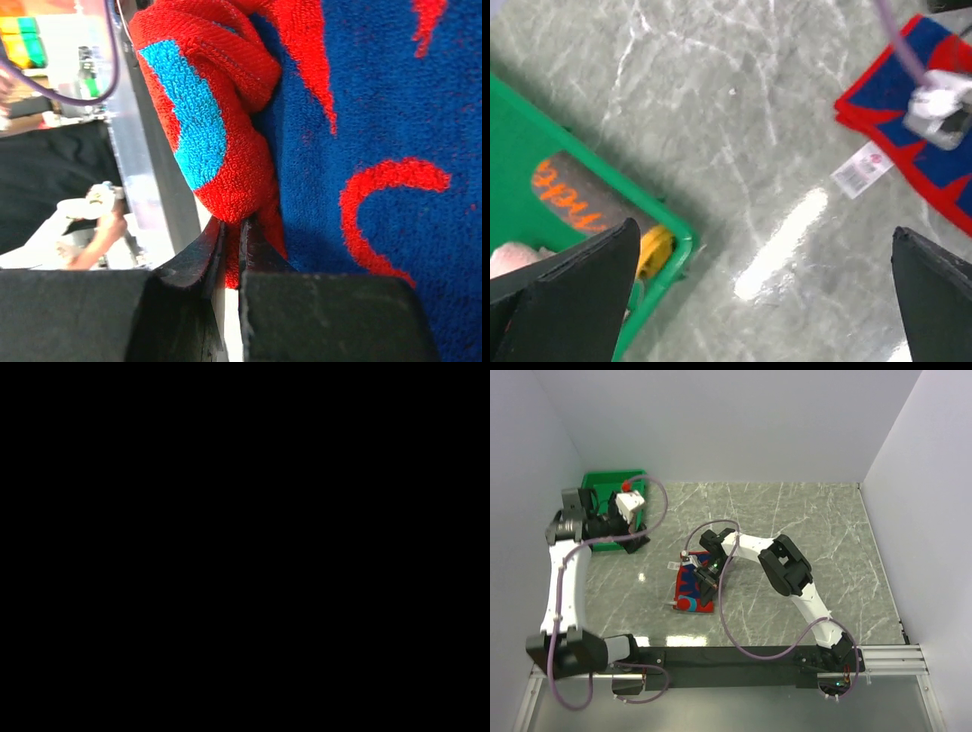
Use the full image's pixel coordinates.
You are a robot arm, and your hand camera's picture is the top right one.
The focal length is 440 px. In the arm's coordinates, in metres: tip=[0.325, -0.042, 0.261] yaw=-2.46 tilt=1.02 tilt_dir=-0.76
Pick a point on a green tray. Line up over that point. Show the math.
Green tray: at (491, 170)
Spot straight below the gripper: (831, 237)
Error right in the picture ≈ -0.350 m
Error up in the picture ≈ 0.064 m
Picture right, in the arm's axes = (cos(yaw), sin(yaw)) = (cos(-2.46), sin(-2.46)) = (-0.777, -0.630)
Picture up, in the arm's axes = (-sin(yaw), cos(yaw)) = (0.630, -0.777)
Move = error right * picture right + error up * picture up = -0.350 * (-0.777, -0.630) + 0.064 * (0.630, -0.777) = (0.312, 0.171) m
New position = tip + move = (0.325, -0.042) + (0.312, 0.171) = (0.637, 0.129) m
Distance to move = sqrt(0.312^2 + 0.171^2) = 0.356 m
Lined up before the move (within 0.02 m)? 0.356 >= 0.02, so no
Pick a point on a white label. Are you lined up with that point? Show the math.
White label: at (861, 172)
Spot straight below the gripper: (831, 237)
Error right in the picture ≈ 0.027 m
Error up in the picture ≈ 0.059 m
Picture right, in the arm's axes = (cos(yaw), sin(yaw)) = (cos(-2.46), sin(-2.46)) = (-0.777, -0.630)
Picture up, in the arm's axes = (-sin(yaw), cos(yaw)) = (0.630, -0.777)
Move = error right * picture right + error up * picture up = 0.027 * (-0.777, -0.630) + 0.059 * (0.630, -0.777) = (0.016, -0.063) m
New position = tip + move = (0.325, -0.042) + (0.016, -0.063) = (0.341, -0.105) m
Distance to move = sqrt(0.016^2 + (-0.063)^2) = 0.065 m
Lined up (within 0.02 m)? 0.065 >= 0.02, so no
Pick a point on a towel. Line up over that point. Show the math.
Towel: at (963, 173)
Spot straight below the gripper: (831, 237)
Error right in the picture ≈ 0.114 m
Error up in the picture ≈ 0.056 m
Picture right, in the arm's axes = (cos(yaw), sin(yaw)) = (cos(-2.46), sin(-2.46)) = (-0.777, -0.630)
Picture up, in the arm's axes = (-sin(yaw), cos(yaw)) = (0.630, -0.777)
Move = error right * picture right + error up * picture up = 0.114 * (-0.777, -0.630) + 0.056 * (0.630, -0.777) = (-0.053, -0.115) m
New position = tip + move = (0.325, -0.042) + (-0.053, -0.115) = (0.272, -0.157) m
Distance to move = sqrt((-0.053)^2 + (-0.115)^2) = 0.127 m
Lined up before the move (within 0.02 m)? 0.127 >= 0.02, so no
